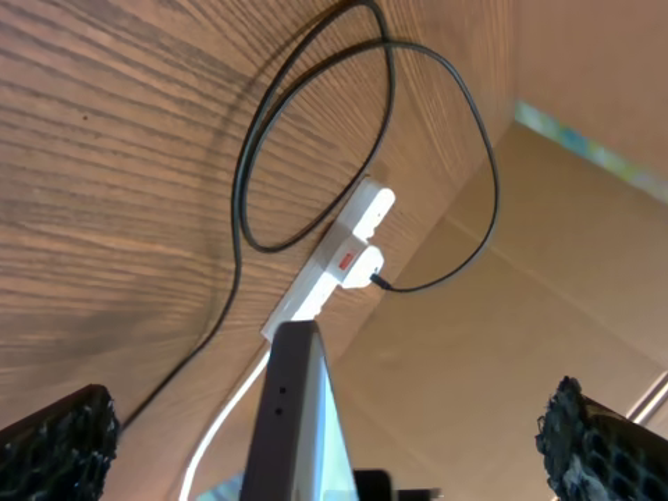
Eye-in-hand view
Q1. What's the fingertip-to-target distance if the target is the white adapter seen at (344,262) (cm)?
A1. 35.0 cm

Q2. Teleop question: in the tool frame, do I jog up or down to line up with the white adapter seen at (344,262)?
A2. down

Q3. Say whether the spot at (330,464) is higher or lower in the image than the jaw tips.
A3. lower

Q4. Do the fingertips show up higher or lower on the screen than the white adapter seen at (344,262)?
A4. lower

